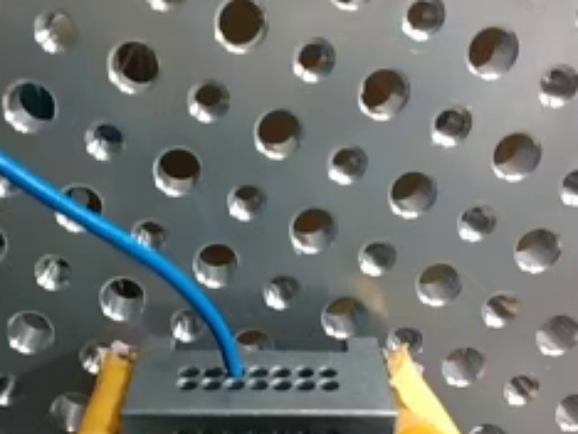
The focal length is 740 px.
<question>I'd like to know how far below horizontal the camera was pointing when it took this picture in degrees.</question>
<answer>71°</answer>
